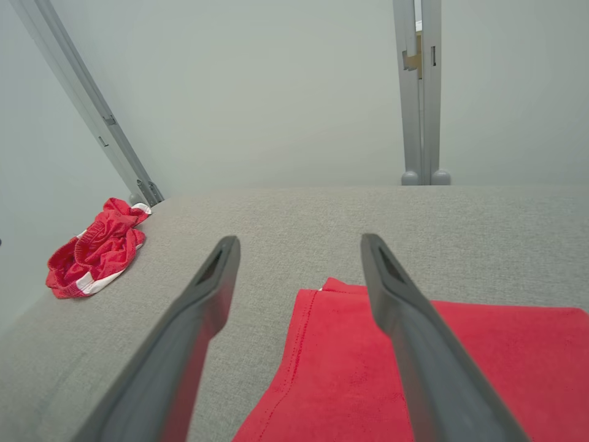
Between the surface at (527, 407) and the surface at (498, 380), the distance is 0.019 meters.
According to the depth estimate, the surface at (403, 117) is 0.666 meters from the camera.
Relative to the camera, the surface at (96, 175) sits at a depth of 0.974 meters.
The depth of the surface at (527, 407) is 0.173 meters.
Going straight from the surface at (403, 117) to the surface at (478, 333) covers 0.558 meters.
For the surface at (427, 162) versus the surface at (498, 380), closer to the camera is the surface at (498, 380).
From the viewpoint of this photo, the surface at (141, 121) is 1.017 meters away.
